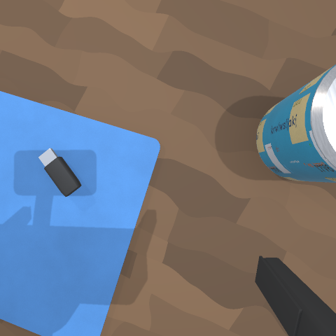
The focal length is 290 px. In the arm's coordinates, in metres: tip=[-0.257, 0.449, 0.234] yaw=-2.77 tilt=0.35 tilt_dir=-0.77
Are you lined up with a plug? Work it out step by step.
Plug: at (59, 172)
Spot straight below the gripper: (152, 212)
Error right in the picture ~ -0.087 m
Error up in the picture ~ 0.037 m
Picture right, in the arm's axes = (cos(yaw), sin(yaw)) = (cos(-2.77), sin(-2.77)) = (-0.932, -0.363)
Picture up, in the arm's axes = (-sin(yaw), cos(yaw)) = (0.363, -0.932)
Move = error right * picture right + error up * picture up = -0.087 * (-0.932, -0.363) + 0.037 * (0.363, -0.932) = (0.095, -0.003) m
Goal = tip + move = (-0.257, 0.449) + (0.095, -0.003) = (-0.162, 0.446) m
Distance to move = sqrt(0.095**2 + (-0.003)**2) = 0.095 m
Lined up (within 0.02 m)? 0.095 >= 0.02, so no
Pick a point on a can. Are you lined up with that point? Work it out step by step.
Can: at (318, 128)
Spot straight below the gripper: (152, 212)
Error right in the picture ~ 0.095 m
Error up in the picture ~ 0.063 m
Picture right, in the arm's axes = (cos(yaw), sin(yaw)) = (cos(-2.77), sin(-2.77)) = (-0.932, -0.363)
Picture up, in the arm's axes = (-sin(yaw), cos(yaw)) = (0.363, -0.932)
Move = error right * picture right + error up * picture up = 0.095 * (-0.932, -0.363) + 0.063 * (0.363, -0.932) = (-0.066, -0.093) m
Goal = tip + move = (-0.257, 0.449) + (-0.066, -0.093) = (-0.323, 0.356) m
Distance to move = sqrt((-0.066)**2 + (-0.093)**2) = 0.114 m
Lined up (within 0.02 m)? 0.114 >= 0.02, so no
